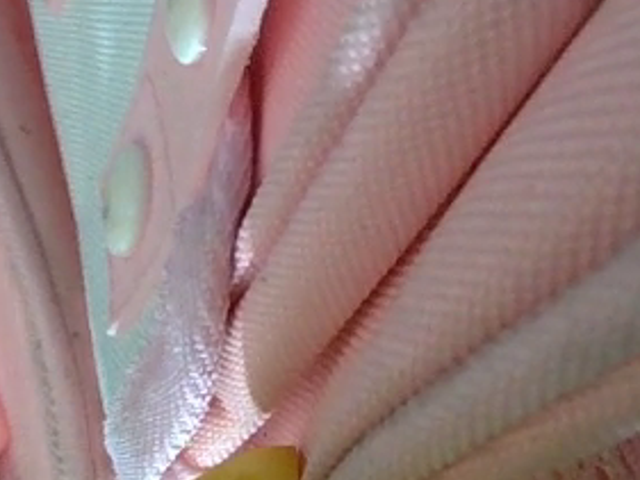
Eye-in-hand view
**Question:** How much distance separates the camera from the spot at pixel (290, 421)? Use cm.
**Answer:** 8.5 centimeters

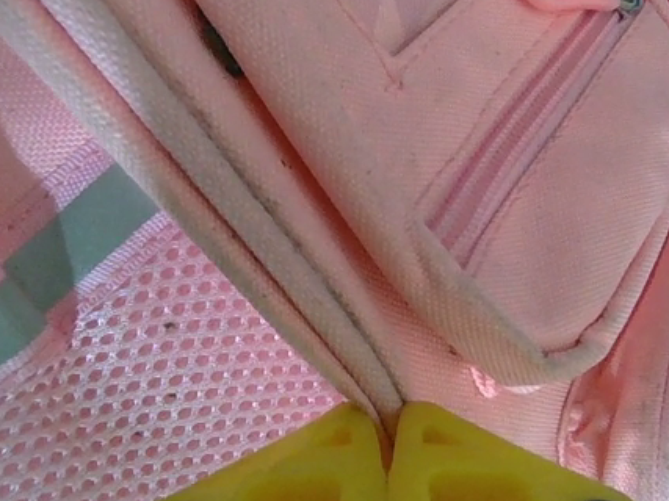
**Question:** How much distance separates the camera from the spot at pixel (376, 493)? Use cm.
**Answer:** 6.8 centimeters

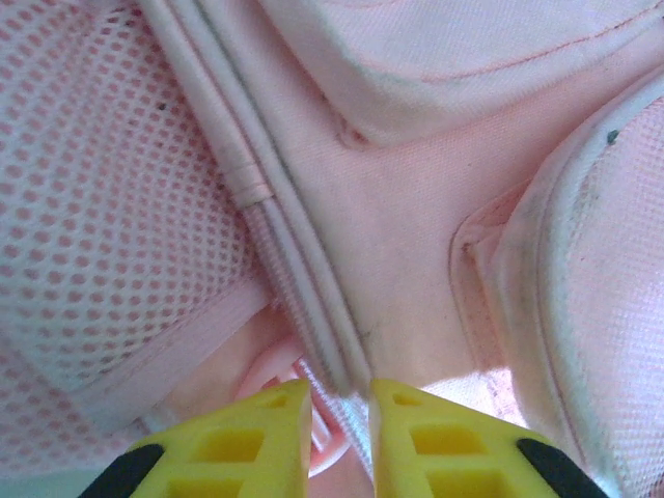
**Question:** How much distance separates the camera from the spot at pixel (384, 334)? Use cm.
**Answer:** 10.1 centimeters

